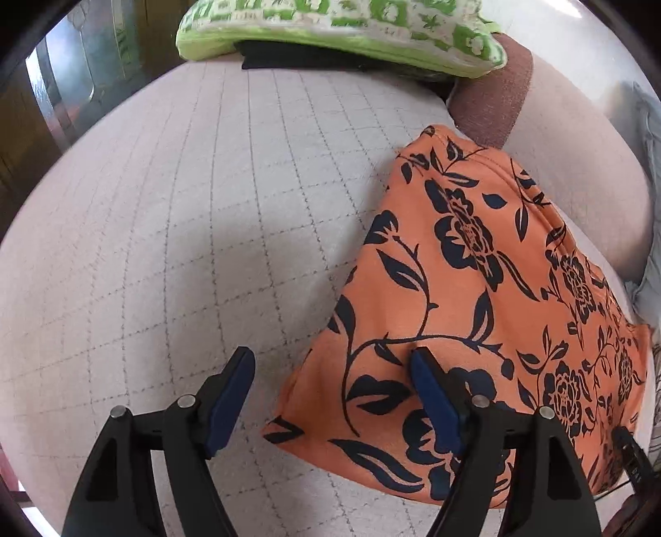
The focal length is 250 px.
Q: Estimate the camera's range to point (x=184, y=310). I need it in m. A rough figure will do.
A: Close to 0.14 meters.
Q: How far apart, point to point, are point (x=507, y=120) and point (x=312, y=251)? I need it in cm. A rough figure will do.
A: Roughly 39 centimeters in a straight line.
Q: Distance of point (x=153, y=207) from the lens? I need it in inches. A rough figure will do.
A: Estimated at 6 inches.
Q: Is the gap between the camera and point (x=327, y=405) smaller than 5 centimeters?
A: No
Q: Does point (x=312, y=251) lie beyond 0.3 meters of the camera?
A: No
